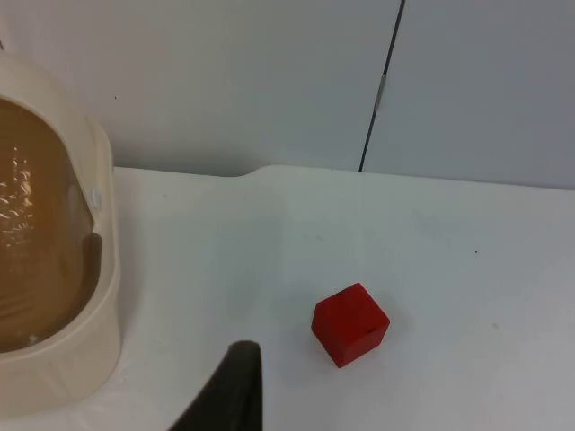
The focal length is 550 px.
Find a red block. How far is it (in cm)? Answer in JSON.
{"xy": [349, 322], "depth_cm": 49.9}
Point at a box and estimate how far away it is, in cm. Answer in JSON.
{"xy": [86, 340], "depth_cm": 41.4}
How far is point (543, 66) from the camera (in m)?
0.56
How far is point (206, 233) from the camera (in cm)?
62.4
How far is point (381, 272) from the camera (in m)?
0.60
